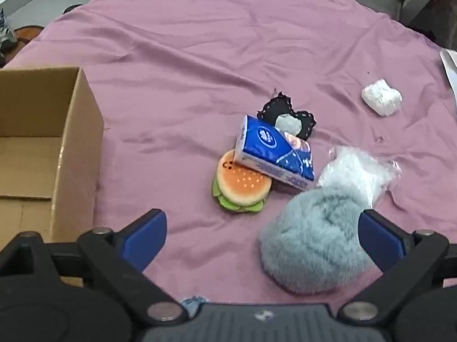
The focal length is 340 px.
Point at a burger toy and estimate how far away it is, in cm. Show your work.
Position in the image: (240, 188)
Edge pixels: (216, 170), (263, 205)
Apparent size = √((263 - 216)² + (205 - 170)²) = 59 px
Actual size ≈ 5.0 cm
Depth = focal length × actual size / apparent size = 340 × 5.0 / 59 = 28.8 cm
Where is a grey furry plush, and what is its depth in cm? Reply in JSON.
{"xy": [310, 250], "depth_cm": 21.5}
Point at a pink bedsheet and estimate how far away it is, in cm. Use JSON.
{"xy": [183, 50], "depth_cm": 39.6}
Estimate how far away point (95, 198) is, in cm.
27.0
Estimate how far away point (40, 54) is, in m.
0.34
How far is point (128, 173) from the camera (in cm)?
29.2
